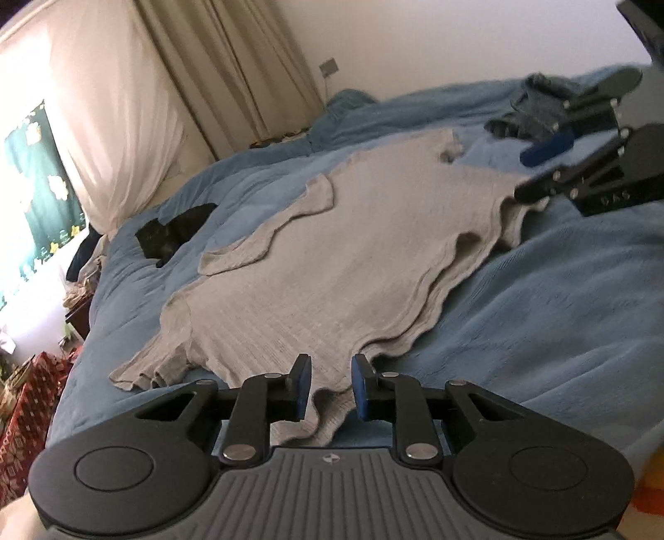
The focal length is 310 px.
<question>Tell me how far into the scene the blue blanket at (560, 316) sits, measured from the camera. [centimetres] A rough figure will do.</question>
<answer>about 14 cm</answer>
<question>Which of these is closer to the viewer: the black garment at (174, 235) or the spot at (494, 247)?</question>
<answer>the spot at (494, 247)</answer>
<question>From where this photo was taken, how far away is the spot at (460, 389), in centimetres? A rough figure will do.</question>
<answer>about 9 cm</answer>
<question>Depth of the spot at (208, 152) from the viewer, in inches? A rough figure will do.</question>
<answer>about 61 in</answer>
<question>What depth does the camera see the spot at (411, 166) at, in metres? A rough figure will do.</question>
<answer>about 0.37 m</answer>
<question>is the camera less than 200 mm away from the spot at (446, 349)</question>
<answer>yes</answer>
